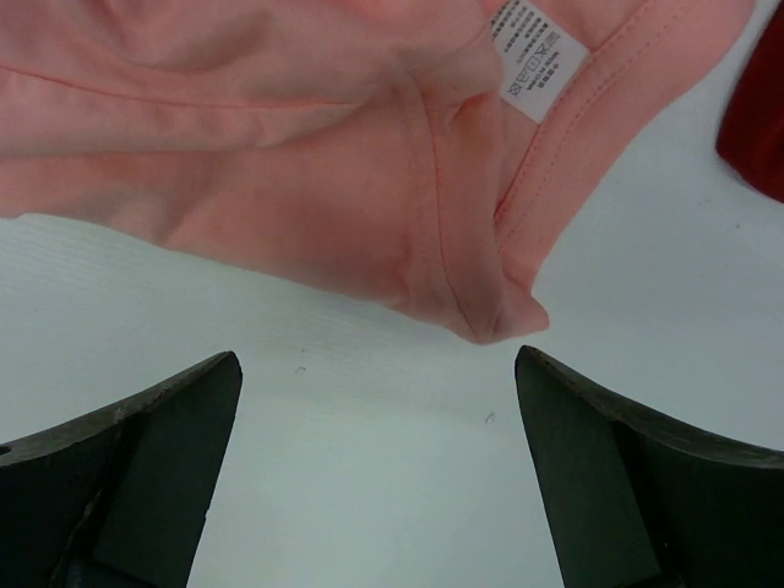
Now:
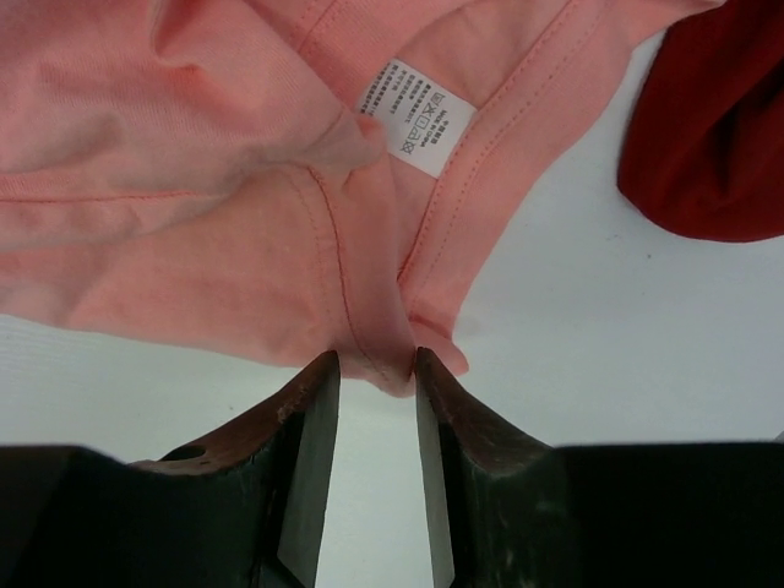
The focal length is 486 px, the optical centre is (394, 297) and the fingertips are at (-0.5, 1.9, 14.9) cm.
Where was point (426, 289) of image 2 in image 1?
[513, 239]
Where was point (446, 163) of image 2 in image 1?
[550, 108]
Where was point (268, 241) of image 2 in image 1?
[371, 171]
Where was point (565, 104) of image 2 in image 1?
[684, 52]
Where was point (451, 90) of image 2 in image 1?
[568, 29]
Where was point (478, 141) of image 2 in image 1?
[587, 86]
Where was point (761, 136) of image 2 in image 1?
out of view
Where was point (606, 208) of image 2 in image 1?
[704, 169]
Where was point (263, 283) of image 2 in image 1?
[361, 215]
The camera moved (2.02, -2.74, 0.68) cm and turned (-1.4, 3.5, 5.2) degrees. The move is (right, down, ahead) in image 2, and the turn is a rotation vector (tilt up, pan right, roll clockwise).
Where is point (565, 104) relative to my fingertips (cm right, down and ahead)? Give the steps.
Same point in image 1: (684, 52)
Lens distortion: small
With the camera's turn undone = (684, 52) rotated by (1.4, -3.5, -5.2) degrees = (625, 22)
Parallax in y = 22 - 104 = -82 px
Pixels from centre = 22 - 297 = -275 px
Depth = (focal length * move down - pixels from centre * move ahead) / parallax = (486 * (-2.74) - (-275) * 0.68) / (-82) = (-1331.64 - (-187)) / (-82) = -1144.64 / (-82) = 14.0 cm
Right of the camera = (x - centre x) * depth / focal length = (565 - 394) * 14.0 / 486 = 4.9 cm
Down from the camera = (y - centre y) * depth / focal length = (104 - 297) * 14.0 / 486 = -5.6 cm
From the fingertips = (right, down, depth) - fingertips = (4.9, -5.6, 14.0) - (-0.5, 1.9, 14.9) = (5.4, -7.5, -0.9) cm
Is that point where the fingertips would close? no
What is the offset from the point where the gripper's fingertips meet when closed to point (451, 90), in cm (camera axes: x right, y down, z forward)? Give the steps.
Same point in image 1: (568, 29)
Lens distortion: small
With the camera's turn undone = (568, 29) rotated by (1.4, -3.5, -5.2) degrees = (512, 5)
Parallax in y = 5 - 90 = -85 px
Pixels from centre = 5 - 297 = -292 px
Depth = (focal length * move down - pixels from centre * move ahead) / parallax = (486 * (-2.74) - (-292) * 0.68) / (-85) = (-1331.64 - (-198.56)) / (-85) = -1133.08 / (-85) = 13.3 cm
Right of the camera = (x - centre x) * depth / focal length = (451 - 394) * 13.3 / 486 = 1.6 cm
Down from the camera = (y - centre y) * depth / focal length = (90 - 297) * 13.3 / 486 = -5.7 cm
From the fingertips = (right, down, depth) - fingertips = (1.6, -5.7, 13.3) - (-0.5, 1.9, 14.9) = (2.1, -7.6, -1.6) cm
Is that point where the fingertips would close? no
